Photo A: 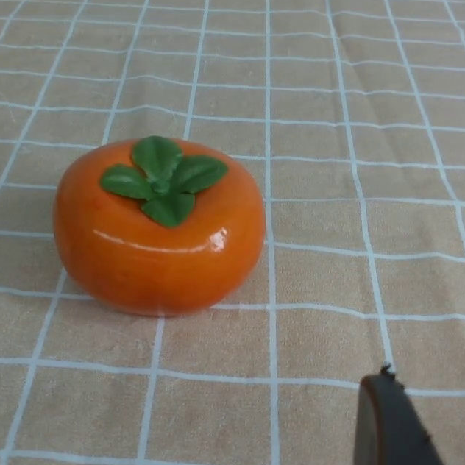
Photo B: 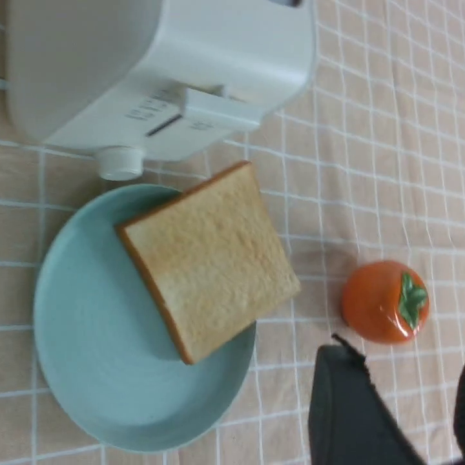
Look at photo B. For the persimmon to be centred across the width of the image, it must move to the left.
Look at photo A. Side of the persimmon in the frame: left.
